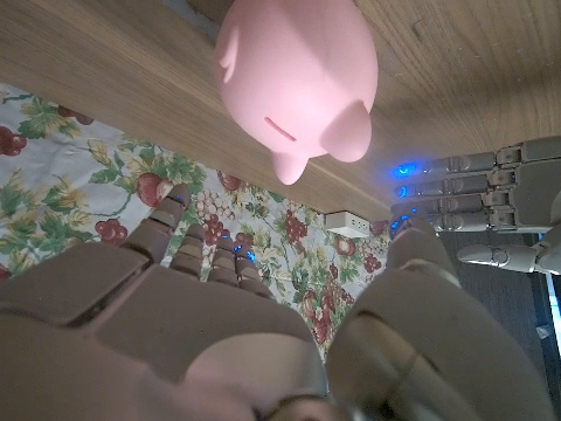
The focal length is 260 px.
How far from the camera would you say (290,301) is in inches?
24.25

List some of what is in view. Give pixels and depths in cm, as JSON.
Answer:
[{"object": "piggy bank", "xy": [293, 81], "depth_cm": 17.3}]

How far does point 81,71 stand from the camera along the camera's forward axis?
1.009 feet

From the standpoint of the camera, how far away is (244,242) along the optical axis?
55.6 centimetres

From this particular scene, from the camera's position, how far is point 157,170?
45.3 centimetres

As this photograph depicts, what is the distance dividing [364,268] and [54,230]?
32.10 inches

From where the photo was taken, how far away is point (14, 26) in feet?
0.834

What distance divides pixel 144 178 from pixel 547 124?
59.3 cm

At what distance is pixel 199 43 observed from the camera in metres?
0.270

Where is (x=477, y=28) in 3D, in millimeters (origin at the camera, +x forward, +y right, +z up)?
(253, 176, 151)

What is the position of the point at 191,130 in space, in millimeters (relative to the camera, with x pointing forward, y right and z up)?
(413, -144, 118)

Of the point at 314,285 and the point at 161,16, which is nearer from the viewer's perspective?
the point at 161,16

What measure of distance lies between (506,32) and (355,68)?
0.177 meters

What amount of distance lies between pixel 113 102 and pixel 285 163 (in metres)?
0.286

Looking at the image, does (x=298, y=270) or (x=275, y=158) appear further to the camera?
(x=298, y=270)

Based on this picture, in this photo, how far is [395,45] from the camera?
0.881 feet

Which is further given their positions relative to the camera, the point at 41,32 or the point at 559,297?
the point at 559,297

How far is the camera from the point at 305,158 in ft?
0.768
